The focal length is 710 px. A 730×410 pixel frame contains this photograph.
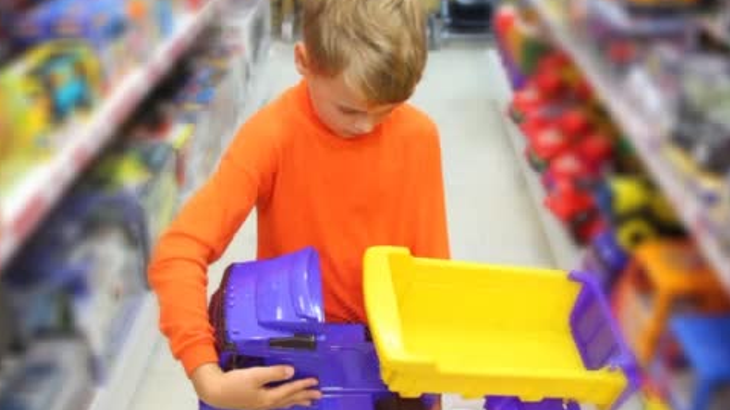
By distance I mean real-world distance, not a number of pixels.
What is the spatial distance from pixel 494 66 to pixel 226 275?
10.1ft

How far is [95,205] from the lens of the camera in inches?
64.7

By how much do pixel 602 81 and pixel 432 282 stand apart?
883mm

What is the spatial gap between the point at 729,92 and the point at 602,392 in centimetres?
69

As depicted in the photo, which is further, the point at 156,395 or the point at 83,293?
the point at 156,395

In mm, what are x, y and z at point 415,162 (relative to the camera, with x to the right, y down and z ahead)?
(77, -66, 1094)

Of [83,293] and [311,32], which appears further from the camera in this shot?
[83,293]

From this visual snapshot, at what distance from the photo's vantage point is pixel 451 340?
1.18 meters

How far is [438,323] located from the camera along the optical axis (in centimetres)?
118

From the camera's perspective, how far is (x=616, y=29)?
1618 mm

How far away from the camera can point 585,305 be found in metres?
1.11

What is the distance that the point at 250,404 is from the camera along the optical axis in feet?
2.97

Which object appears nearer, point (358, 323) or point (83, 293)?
point (358, 323)

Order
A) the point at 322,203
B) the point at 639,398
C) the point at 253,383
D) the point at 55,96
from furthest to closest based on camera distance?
1. the point at 639,398
2. the point at 55,96
3. the point at 322,203
4. the point at 253,383

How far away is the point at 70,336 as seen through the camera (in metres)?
1.48

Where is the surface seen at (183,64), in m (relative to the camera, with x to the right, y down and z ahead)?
(-0.65, -0.50, 2.53)

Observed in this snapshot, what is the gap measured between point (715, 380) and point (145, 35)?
4.54 ft

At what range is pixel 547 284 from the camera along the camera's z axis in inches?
45.2

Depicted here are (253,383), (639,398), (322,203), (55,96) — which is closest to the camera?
(253,383)

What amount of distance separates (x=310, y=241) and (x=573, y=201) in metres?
1.20

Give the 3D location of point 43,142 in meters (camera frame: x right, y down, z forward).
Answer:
(-0.55, -0.11, 1.23)

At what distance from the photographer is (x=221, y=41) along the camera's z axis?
276cm

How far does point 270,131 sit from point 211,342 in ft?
1.00
